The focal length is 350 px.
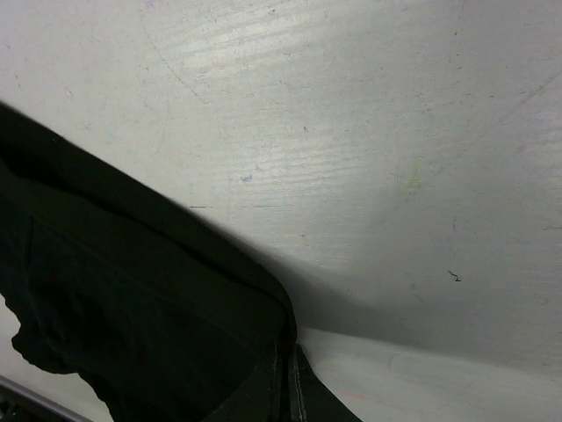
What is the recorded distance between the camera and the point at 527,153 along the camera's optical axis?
9.5cm

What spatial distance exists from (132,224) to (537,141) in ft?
0.57

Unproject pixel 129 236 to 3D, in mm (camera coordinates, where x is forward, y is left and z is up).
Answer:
(178, 82, -10)

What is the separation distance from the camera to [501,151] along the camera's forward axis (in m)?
0.10

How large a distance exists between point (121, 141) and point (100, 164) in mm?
27

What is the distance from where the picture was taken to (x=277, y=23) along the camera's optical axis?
0.343ft

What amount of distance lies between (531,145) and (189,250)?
0.487 ft

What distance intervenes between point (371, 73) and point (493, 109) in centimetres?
3.5

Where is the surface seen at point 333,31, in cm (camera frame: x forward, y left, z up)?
(10.1, -1.3, 5.4)

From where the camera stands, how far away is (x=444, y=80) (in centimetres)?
9.4

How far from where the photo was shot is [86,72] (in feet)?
0.70

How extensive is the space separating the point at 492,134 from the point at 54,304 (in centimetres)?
27.7

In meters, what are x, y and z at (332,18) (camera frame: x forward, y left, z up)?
(0.099, -0.013, 0.057)

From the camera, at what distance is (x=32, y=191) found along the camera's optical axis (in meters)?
0.19

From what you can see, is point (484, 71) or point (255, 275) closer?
point (484, 71)

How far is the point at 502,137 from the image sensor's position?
0.10 metres

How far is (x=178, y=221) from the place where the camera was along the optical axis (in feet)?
0.59

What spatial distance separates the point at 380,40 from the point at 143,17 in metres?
0.09

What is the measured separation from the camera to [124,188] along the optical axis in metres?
0.18

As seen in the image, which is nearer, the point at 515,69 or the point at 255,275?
the point at 515,69
